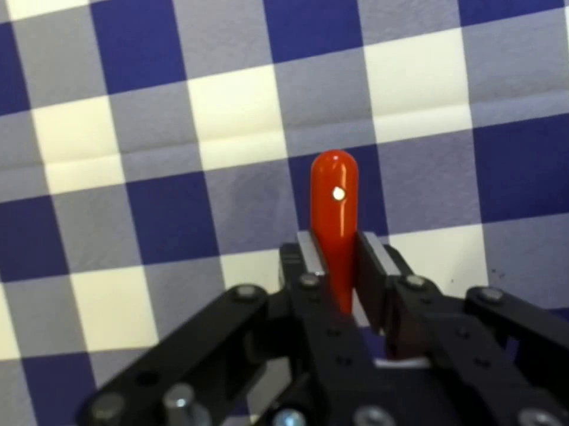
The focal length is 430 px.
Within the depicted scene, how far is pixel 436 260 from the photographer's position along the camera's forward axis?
0.675 feet

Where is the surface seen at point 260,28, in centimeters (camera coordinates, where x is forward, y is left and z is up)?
(19.7, 1.1, 8.4)

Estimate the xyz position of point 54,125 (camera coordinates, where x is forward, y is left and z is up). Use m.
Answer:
(0.210, 0.115, 0.044)

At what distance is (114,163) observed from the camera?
0.690 feet

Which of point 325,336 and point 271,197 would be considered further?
point 271,197

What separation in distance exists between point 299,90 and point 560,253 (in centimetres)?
13.7

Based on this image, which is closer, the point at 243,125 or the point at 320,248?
the point at 320,248

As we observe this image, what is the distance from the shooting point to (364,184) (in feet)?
0.666

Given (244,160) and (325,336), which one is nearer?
(325,336)

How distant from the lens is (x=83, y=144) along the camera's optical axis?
210 millimetres

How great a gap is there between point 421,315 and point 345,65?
125 mm

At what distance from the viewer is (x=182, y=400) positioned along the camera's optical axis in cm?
8.2

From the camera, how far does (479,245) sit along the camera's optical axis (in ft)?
0.667

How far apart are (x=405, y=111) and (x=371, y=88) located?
0.059 ft

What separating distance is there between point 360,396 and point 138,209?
16.4 cm

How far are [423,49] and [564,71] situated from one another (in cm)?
5.8

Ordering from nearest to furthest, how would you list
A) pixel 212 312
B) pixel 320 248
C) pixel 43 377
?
pixel 212 312 < pixel 320 248 < pixel 43 377

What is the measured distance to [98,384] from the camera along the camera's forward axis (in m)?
0.228

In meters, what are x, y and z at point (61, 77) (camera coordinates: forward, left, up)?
(0.206, 0.109, 0.067)

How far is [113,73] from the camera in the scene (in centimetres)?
20.4

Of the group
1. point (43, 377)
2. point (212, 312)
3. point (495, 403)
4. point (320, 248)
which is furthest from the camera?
point (43, 377)

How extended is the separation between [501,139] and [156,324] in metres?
0.185

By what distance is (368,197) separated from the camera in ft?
0.669
